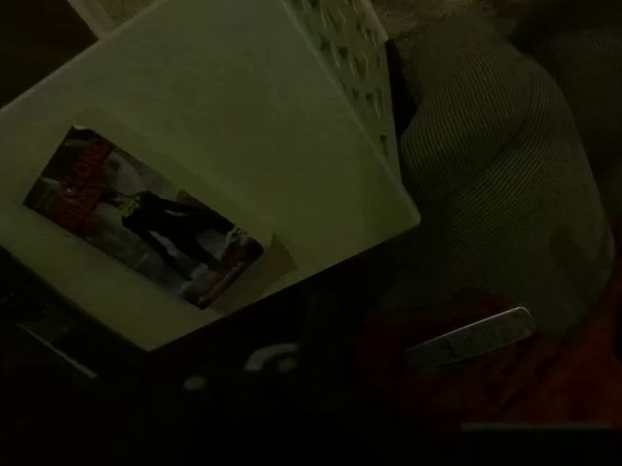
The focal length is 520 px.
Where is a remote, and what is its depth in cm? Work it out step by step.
Location: (472, 338)
Edge pixels: (406, 363), (533, 318)
Size in pixels = sqrt((533 - 406)**2 + (363 - 318)**2) = 135 px
Real size ~ 16.4 cm
Depth = focal length * real size / size in pixels = 520 * 16.4 / 135 = 63.2 cm
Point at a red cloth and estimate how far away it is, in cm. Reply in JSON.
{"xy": [591, 379], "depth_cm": 66.4}
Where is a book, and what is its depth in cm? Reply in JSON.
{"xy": [151, 215], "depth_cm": 43.4}
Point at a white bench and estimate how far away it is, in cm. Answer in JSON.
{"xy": [258, 110], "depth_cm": 41.5}
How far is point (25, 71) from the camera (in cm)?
41.8
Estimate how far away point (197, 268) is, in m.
0.469
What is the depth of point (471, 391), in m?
0.624
